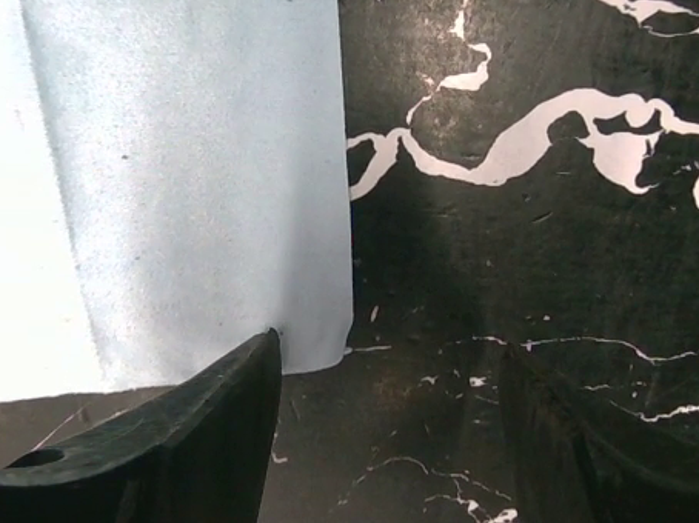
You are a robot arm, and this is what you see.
How do the spot at [536, 309] and the spot at [159, 66] compare, which is closer to the camera?

The spot at [159, 66].

How do the spot at [291, 34] and the spot at [422, 486] compare, which is closer to the camera?

The spot at [291, 34].

How do the spot at [43, 248] and the spot at [479, 385] compare, which is closer to the camera?

The spot at [43, 248].

Find the distance between the spot at [599, 233] and the spot at [536, 309].

About 1.0 inches.

